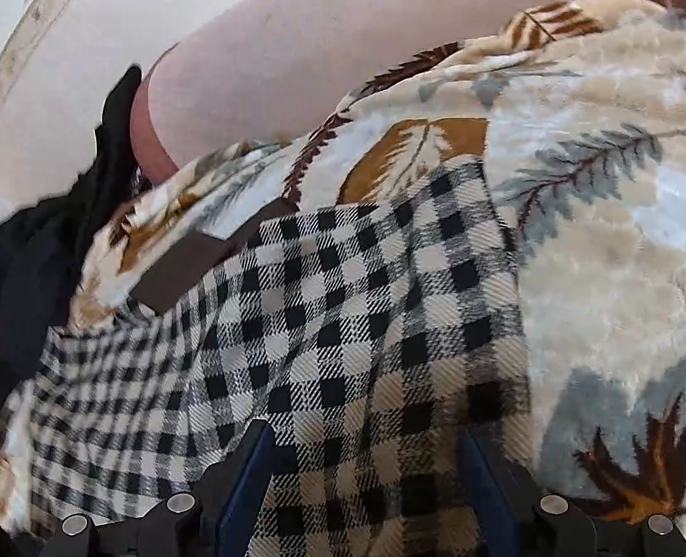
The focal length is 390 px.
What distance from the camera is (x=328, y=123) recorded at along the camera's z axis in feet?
1.536

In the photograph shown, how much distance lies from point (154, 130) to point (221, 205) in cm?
21.9

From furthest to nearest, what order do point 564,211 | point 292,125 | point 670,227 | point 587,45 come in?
point 292,125 > point 587,45 > point 564,211 > point 670,227

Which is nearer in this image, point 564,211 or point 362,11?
point 564,211

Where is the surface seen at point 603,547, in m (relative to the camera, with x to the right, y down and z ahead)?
(0.055, 0.056, 0.052)

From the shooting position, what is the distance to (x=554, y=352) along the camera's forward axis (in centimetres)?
16.6

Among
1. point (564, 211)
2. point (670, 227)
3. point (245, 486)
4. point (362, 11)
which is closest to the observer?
point (245, 486)

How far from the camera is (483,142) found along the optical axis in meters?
0.280

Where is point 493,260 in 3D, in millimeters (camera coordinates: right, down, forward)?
(62, -9, 151)

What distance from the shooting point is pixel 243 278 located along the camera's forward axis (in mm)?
226

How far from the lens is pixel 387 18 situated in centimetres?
39.4

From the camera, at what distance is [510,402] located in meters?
0.116

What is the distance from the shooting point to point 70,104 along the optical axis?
2.375 ft

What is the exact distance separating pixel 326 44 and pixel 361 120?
5.13 inches

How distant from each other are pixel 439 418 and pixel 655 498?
10.5cm

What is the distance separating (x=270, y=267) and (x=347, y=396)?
0.098 meters

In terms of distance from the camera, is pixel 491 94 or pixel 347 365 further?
pixel 491 94

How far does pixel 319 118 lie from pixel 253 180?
4.85 inches

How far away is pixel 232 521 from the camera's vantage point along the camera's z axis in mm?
70

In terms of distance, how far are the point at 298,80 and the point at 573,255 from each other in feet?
1.349

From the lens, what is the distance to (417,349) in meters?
0.145

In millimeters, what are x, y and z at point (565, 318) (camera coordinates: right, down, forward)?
(114, 18, 172)

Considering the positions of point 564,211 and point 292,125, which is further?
point 292,125
